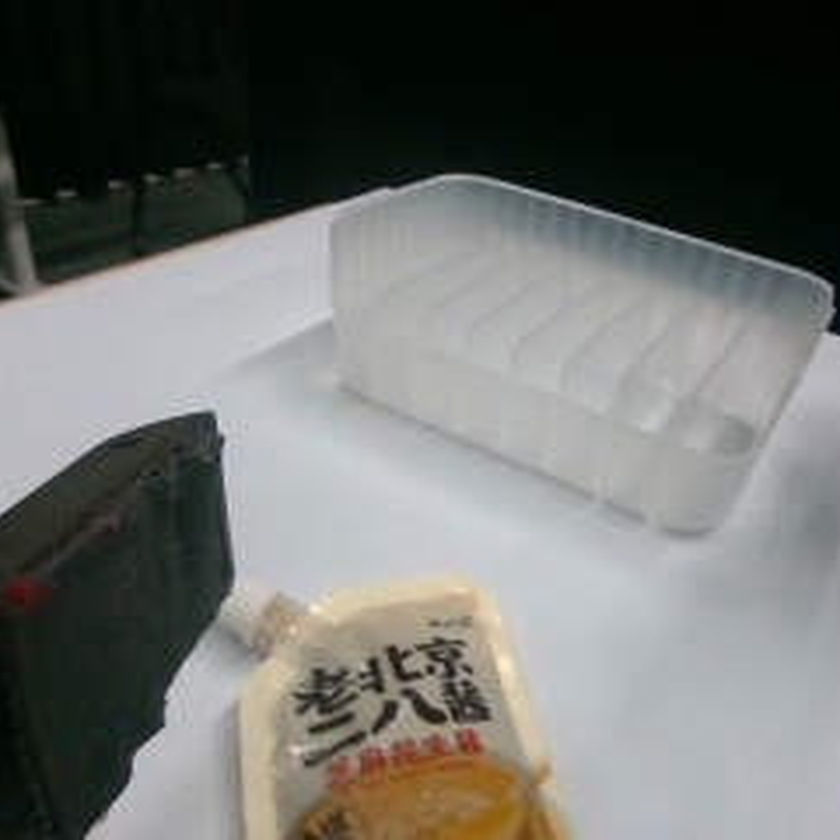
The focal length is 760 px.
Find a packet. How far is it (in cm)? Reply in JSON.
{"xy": [393, 747], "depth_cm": 22.1}
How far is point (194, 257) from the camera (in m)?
0.525
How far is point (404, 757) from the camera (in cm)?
21.9
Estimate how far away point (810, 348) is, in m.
0.344
